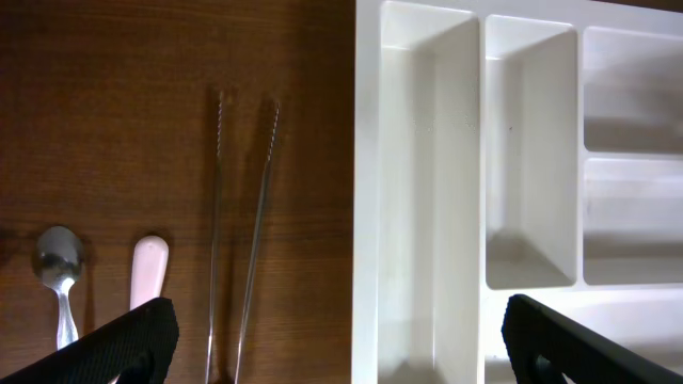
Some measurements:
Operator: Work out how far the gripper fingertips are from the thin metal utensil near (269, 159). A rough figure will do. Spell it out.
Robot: One hundred eighty-five millimetres
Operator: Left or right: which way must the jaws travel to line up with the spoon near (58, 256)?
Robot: Left
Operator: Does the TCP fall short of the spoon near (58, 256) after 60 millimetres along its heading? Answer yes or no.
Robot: Yes
